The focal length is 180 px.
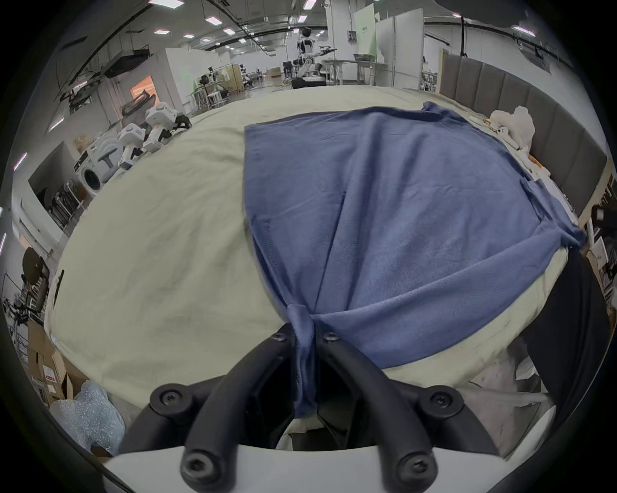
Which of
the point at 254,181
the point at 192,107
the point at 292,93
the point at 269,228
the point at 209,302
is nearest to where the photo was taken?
the point at 209,302

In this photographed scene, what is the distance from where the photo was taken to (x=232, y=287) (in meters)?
0.123

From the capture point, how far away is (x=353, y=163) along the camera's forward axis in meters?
0.197

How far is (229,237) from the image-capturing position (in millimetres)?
151

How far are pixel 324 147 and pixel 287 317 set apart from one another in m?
0.224

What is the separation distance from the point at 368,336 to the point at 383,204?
117mm

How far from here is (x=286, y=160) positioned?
0.215m

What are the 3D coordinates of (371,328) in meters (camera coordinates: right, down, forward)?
(0.037, 0.049, 0.098)

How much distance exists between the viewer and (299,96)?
1.736ft

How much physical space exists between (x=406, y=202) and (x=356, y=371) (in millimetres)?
155

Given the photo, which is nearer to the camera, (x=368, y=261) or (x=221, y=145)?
(x=368, y=261)

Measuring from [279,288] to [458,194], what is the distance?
0.220m

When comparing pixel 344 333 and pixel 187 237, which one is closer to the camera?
pixel 344 333

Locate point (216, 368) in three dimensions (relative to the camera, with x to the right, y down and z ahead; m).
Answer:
(-0.059, 0.078, 0.089)

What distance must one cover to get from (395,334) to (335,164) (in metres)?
0.188

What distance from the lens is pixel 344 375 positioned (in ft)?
0.204

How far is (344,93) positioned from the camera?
1.738ft

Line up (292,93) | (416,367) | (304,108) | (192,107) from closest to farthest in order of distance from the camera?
1. (416,367)
2. (304,108)
3. (292,93)
4. (192,107)

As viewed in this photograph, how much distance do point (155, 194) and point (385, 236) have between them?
34.6cm

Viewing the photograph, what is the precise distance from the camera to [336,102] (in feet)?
1.378

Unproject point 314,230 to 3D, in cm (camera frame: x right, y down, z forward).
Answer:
(0.4, -1.3, 14.4)

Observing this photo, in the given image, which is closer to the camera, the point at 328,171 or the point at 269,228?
the point at 269,228

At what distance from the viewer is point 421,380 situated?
0.078m
